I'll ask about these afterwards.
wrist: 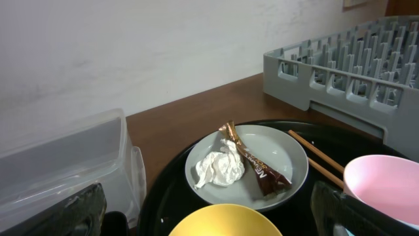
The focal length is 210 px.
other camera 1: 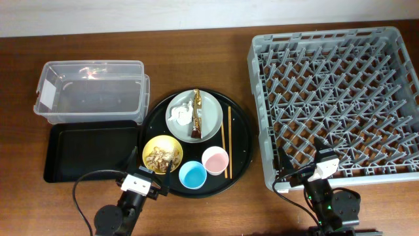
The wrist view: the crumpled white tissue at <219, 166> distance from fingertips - 23.2cm
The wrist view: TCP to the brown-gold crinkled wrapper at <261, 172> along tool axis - 15.9cm
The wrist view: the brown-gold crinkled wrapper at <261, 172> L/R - Right
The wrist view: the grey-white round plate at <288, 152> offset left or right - 13.0cm right
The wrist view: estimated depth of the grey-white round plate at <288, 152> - 35.2cm
